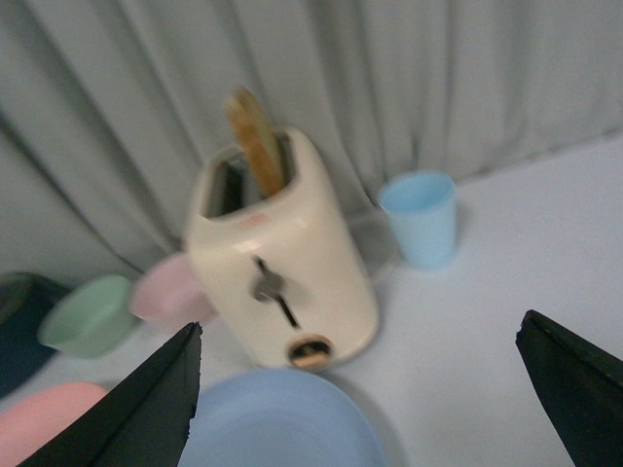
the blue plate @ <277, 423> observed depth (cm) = 35.5
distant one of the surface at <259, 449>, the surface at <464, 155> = surface at <464, 155>
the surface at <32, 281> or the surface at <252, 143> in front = surface at <252, 143>
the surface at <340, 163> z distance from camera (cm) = 45.6
